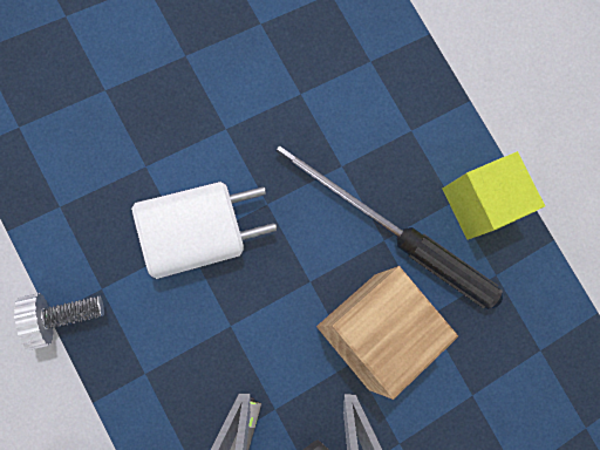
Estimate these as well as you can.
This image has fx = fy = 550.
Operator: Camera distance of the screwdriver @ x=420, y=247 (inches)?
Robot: Approx. 11 inches.
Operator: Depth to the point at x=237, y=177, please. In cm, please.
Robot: Approx. 29 centimetres.
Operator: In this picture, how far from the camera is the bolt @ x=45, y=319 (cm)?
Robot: Approx. 24 centimetres.
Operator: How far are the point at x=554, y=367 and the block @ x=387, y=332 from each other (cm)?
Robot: Approx. 11 centimetres.
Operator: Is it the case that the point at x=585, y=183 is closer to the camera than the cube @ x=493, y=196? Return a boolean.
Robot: False
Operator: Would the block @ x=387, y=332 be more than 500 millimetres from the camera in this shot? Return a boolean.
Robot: False
